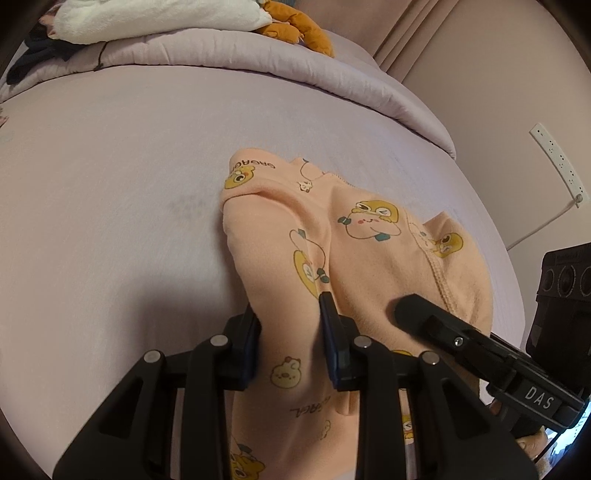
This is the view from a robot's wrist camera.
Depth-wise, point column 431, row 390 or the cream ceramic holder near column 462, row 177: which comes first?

not in this picture

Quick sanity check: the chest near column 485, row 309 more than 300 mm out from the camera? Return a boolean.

no chest in this image

Find a pale lilac bed. Give the pixel, then the depth in millimeters.

column 110, row 184, 144 mm

How distant is point column 340, row 53 from point column 327, row 405 (millimeters)? Number only.

929

What depth does the camera see the small peach garment near column 369, row 266 at (millimeters)? Number only.

129

